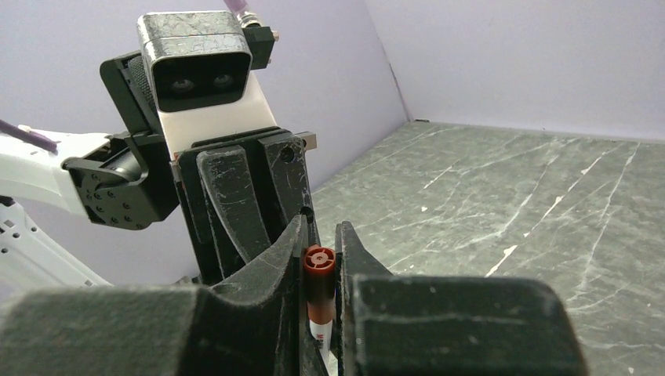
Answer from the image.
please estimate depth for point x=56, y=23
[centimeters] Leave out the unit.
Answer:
57.0
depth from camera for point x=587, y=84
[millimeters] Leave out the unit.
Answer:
559
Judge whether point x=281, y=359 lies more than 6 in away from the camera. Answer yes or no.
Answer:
no
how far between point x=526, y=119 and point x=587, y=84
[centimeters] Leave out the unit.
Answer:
13.9
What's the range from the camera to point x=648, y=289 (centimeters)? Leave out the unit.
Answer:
34.7
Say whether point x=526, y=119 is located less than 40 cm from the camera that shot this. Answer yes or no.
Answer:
no
